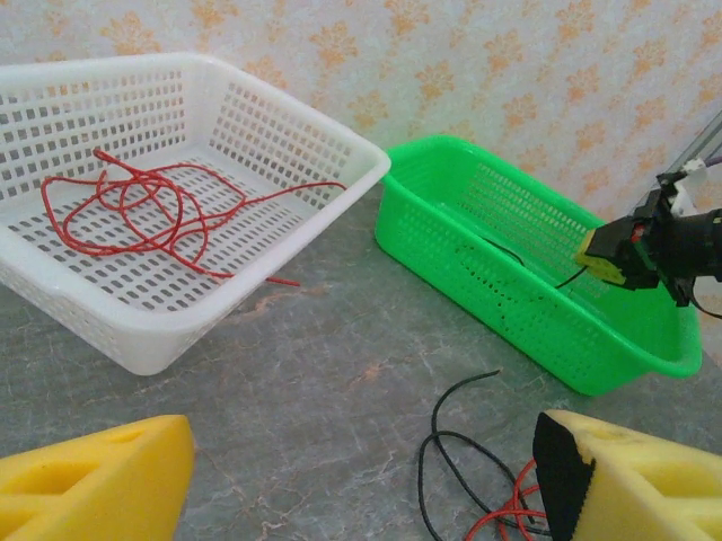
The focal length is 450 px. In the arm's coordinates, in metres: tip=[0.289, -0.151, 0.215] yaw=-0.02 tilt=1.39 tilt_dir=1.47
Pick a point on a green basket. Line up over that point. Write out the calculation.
Green basket: pixel (508, 282)
Where the gripper would land: below the picture
Gap right in the picture ≈ 0.204 m
Gap up in the picture ≈ 0.286 m
Picture right, in the arm's axes = (cos(yaw), sin(yaw)) = (cos(-0.02), sin(-0.02)) = (1.000, -0.020)
Picture up, in the arm's axes = (-sin(yaw), cos(yaw)) = (0.020, 1.000)
Move = gap right · picture right + gap up · picture up = 0.204 · (1.000, -0.020) + 0.286 · (0.020, 1.000) = (0.210, 0.282) m
Goal = tip + move = (0.289, -0.151) + (0.210, 0.282) = (0.499, 0.131) m
Length of the move = √(0.210² + 0.282²) = 0.352 m
Lined up to begin with (within 0.02 m)? 0.352 ≥ 0.02, so no
